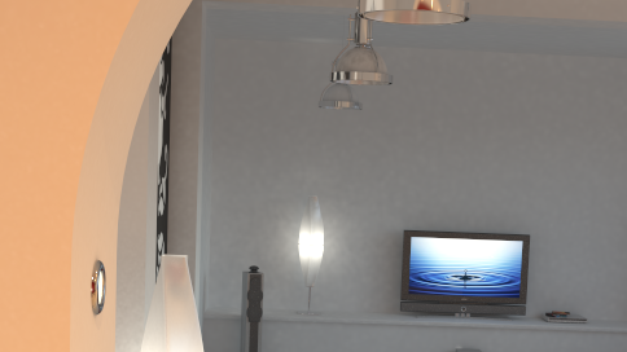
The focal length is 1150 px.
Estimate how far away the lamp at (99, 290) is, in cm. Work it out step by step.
Endpoints: (98, 259), (97, 315)
Actual size ≈ 10.4 cm
Apparent size = √((98 − 97)² + (315 − 259)²) = 56 px
Depth = focal length × actual size ÷ apparent size = 1150 × 10.4 ÷ 56 = 213.6 cm
